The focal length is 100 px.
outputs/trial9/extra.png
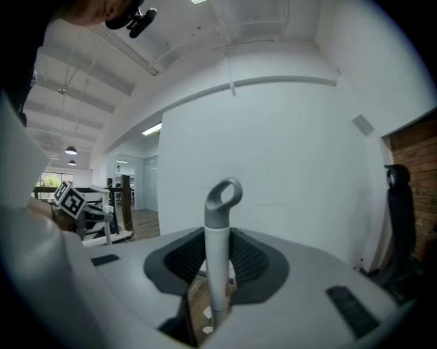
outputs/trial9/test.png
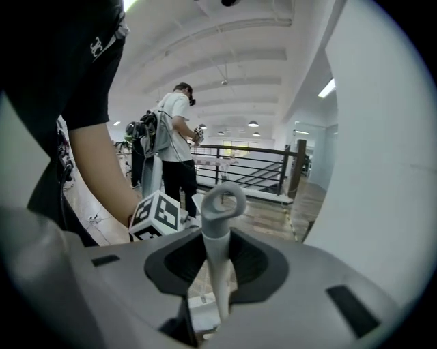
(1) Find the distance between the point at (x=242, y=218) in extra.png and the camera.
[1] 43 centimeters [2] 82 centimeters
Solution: [2]
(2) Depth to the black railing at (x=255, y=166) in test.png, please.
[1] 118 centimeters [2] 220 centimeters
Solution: [2]
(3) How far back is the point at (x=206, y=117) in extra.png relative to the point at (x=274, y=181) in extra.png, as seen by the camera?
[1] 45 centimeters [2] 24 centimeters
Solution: [2]
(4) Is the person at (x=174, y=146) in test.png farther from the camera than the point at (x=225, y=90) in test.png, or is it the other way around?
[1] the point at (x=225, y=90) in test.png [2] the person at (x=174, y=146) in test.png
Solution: [1]
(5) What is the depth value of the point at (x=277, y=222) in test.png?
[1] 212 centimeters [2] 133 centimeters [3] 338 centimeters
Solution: [2]
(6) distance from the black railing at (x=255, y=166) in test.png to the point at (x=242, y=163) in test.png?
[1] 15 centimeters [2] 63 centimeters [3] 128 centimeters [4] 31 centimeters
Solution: [4]
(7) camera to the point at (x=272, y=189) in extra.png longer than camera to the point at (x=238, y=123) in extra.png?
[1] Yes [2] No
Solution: [2]
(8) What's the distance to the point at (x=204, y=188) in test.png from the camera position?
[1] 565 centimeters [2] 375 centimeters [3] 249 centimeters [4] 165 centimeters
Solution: [3]
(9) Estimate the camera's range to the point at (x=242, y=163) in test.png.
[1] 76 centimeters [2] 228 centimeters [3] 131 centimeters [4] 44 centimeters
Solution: [2]
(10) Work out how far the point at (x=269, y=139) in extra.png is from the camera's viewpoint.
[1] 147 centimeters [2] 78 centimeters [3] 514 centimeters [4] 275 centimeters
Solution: [2]
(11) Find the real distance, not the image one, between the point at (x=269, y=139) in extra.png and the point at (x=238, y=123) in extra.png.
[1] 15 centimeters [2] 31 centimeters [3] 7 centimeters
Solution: [2]
